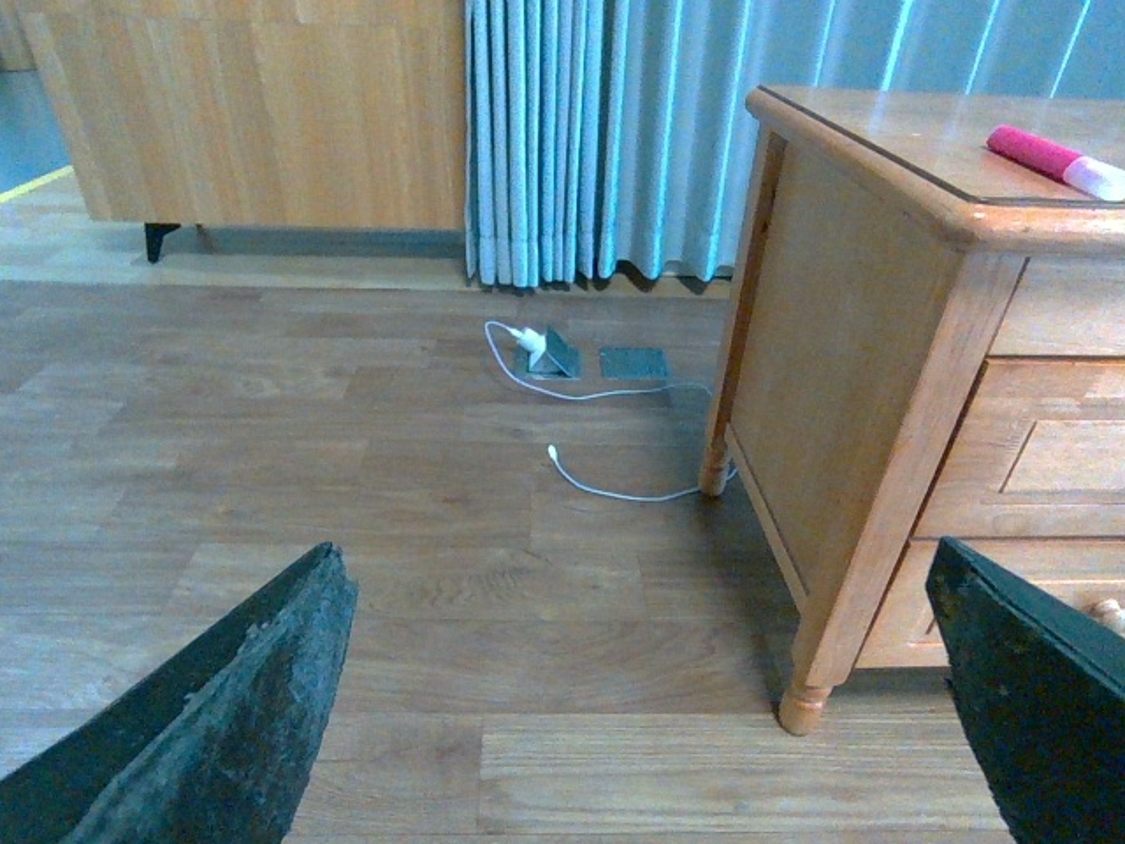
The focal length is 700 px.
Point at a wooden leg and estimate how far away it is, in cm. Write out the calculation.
Location: (802, 702)
Edge pixels: (782, 699), (821, 714)
Size in pixels = √((821 − 782)² + (714 − 699)²) = 42 px
Real size ≈ 3.8 cm
Distance from the camera = focal length × real size / size in pixels = 700 × 3.8 / 42 = 63.3 cm
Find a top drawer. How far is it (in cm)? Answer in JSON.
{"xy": [1067, 303], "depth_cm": 41.1}
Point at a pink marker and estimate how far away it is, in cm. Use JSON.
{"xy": [1087, 174], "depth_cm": 38.8}
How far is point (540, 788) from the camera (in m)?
0.638
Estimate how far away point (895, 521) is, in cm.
50.8
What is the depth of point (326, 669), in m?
0.094
